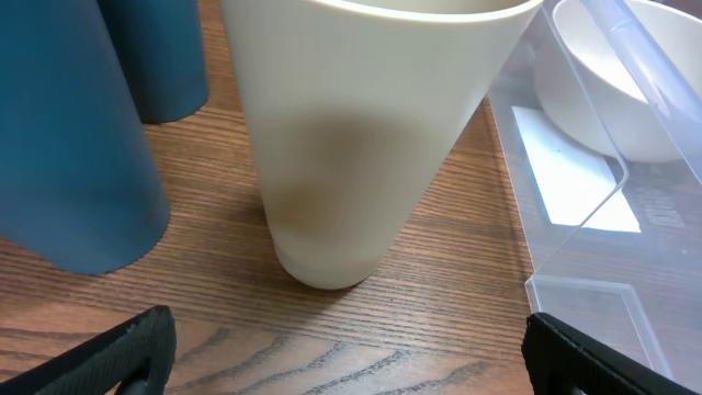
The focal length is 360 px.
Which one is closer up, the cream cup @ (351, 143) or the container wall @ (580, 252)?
The cream cup

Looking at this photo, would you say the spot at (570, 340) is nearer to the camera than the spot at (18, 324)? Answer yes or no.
Yes

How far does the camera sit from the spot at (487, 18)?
7.2 centimetres

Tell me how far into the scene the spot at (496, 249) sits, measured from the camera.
23.9 centimetres

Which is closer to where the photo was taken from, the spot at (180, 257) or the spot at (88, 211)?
The spot at (88, 211)

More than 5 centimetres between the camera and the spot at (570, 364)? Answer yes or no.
Yes

